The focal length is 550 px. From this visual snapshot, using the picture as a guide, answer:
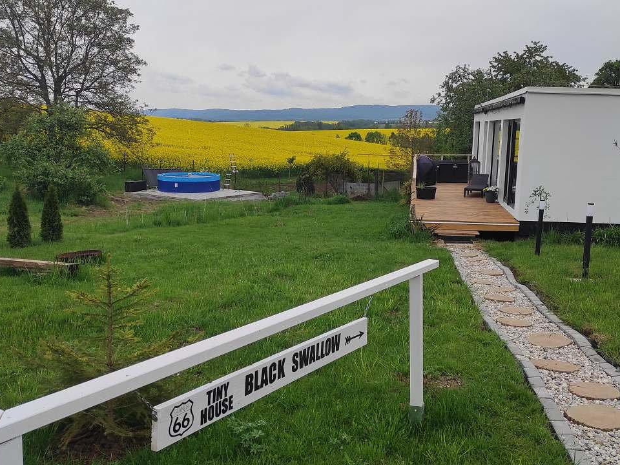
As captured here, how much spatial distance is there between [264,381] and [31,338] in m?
3.67

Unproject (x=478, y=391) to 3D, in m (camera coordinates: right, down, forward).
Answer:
(1.16, 1.09, 3.77)

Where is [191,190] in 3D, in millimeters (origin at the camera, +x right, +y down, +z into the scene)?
(-4985, -1780, 23159)

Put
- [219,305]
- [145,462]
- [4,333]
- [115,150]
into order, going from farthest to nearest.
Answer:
[115,150], [219,305], [4,333], [145,462]

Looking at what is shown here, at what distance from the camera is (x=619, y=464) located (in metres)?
3.00

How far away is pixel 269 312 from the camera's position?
5568 millimetres

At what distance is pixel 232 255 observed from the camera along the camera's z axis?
353 inches

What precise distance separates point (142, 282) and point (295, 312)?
115 centimetres

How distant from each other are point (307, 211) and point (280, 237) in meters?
5.26

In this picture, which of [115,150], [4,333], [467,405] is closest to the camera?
[467,405]

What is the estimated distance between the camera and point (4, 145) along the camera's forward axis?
788 inches

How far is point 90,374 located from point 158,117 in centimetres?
4915

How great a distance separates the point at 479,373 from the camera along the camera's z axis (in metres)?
4.09

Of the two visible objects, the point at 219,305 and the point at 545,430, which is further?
the point at 219,305

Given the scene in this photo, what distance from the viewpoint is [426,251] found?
9.21 m

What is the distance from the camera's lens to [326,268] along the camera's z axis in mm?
7819

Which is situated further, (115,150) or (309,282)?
(115,150)

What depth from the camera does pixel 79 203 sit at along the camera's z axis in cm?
1845

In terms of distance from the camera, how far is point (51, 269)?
7180mm

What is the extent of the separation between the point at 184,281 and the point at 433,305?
3.18 meters

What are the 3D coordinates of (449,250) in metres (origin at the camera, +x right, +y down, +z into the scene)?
(2.44, 0.31, 9.57)

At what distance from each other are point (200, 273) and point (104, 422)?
4.84 meters
